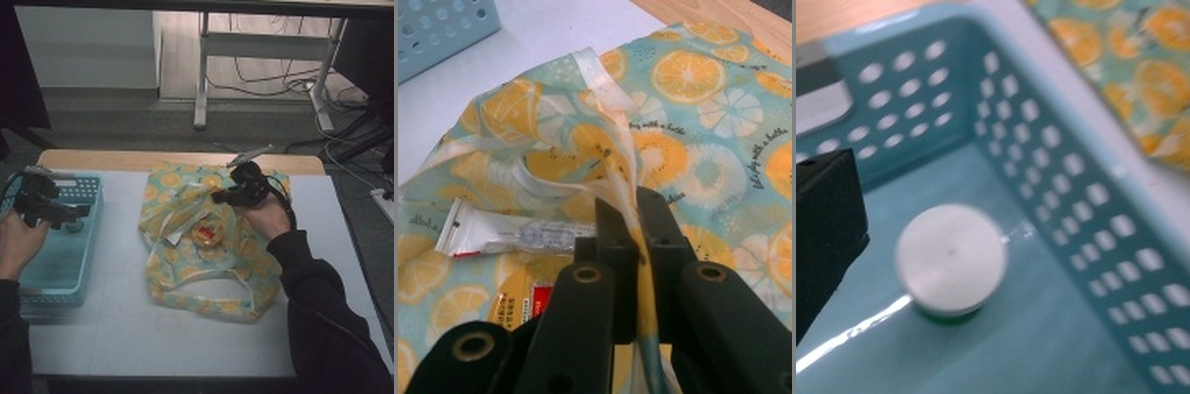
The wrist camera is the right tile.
### Camera distance of the small white-capped jar near column 949, row 261 (inches)? No need to be exact.
5 in

### Quick one: is the small white-capped jar near column 949, row 261 under 0.9 in wide? True or false?
false

